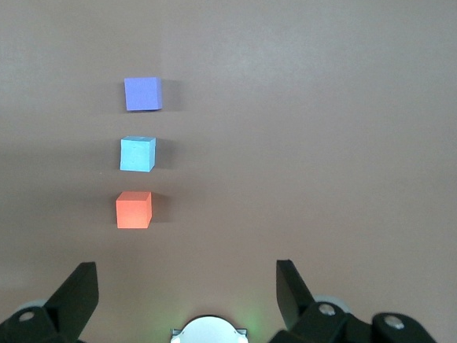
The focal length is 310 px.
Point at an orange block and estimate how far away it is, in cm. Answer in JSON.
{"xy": [134, 212], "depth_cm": 62.2}
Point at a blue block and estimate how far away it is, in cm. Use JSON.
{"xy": [143, 91], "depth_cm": 57.1}
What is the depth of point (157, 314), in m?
0.736
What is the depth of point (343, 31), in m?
0.603
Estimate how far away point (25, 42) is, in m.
0.608
